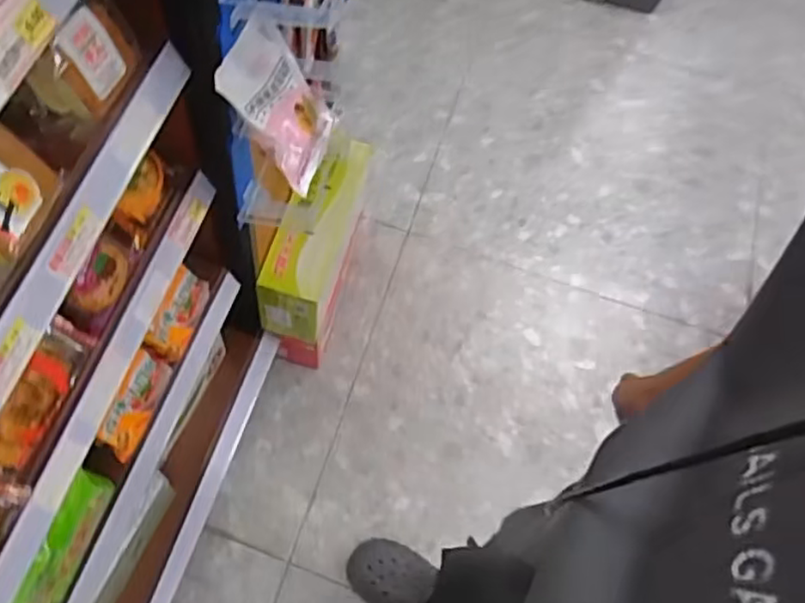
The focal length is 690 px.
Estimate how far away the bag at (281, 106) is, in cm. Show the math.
Opposite edges: (254, 16), (303, 198)
Real size: about 19.6 cm
Size in pixels = sqrt((303 - 254)^2 + (198 - 16)^2) = 188 px
Distance = focal length * real size / size in pixels = 690 * 19.6 / 188 = 71.9 cm
